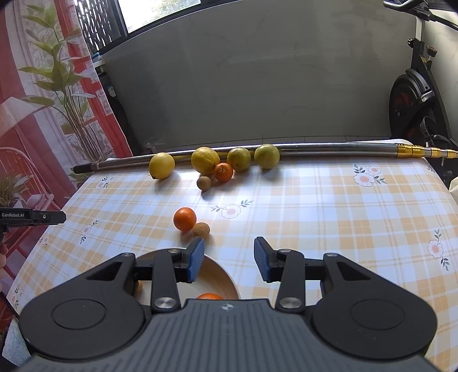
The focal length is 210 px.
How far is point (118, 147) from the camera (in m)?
1.003
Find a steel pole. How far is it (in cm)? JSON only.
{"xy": [329, 149], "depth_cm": 37.9}
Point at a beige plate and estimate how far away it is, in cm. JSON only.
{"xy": [221, 275], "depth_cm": 23.1}
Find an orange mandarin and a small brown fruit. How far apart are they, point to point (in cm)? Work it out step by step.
Orange mandarin: pixel (184, 219), depth ≈ 31.3 cm
Small brown fruit: pixel (201, 230), depth ≈ 29.8 cm
Difference in the image plane ≈ 3.0 cm
Depth difference = 31.3 − 29.8 = 1.5 cm
Total distance = √(difference in the image plane² + depth difference²) = √(3.0² + 1.5²) = 3.4 cm
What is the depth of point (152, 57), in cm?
123.5
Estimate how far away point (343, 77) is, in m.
1.029
